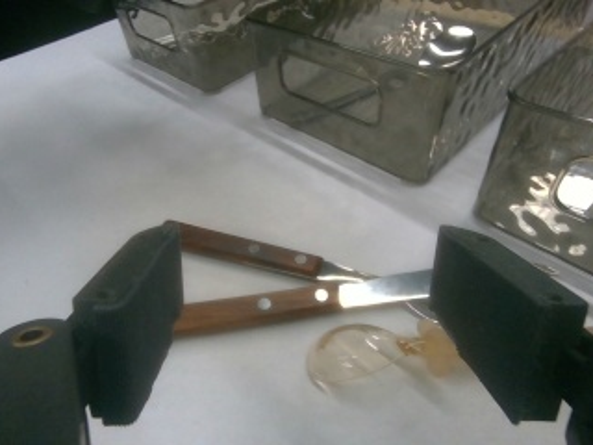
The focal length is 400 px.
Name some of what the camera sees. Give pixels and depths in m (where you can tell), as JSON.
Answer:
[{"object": "knife", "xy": [286, 305], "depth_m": 0.193}, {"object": "small clear plastic spoon", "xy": [354, 356]}]

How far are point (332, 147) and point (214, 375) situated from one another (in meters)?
0.18

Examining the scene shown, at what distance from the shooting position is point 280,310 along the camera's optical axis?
0.19 meters

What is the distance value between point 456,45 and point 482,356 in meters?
0.33

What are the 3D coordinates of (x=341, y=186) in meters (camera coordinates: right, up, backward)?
(0.029, 0.024, -0.265)

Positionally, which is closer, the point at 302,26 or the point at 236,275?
the point at 236,275

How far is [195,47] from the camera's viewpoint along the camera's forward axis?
1.076ft

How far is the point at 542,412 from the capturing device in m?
0.07

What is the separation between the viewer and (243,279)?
0.22 meters

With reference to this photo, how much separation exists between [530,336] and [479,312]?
0.049 ft

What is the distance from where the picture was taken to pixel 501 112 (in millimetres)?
309

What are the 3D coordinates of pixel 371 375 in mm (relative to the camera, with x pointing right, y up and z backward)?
(32, -67, -178)

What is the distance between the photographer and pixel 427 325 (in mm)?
187

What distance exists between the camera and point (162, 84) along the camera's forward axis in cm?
38.0

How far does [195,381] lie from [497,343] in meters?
0.14

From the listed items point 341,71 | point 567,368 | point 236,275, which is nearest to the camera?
point 567,368

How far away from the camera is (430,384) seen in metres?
0.17

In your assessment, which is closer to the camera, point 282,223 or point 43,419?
point 43,419
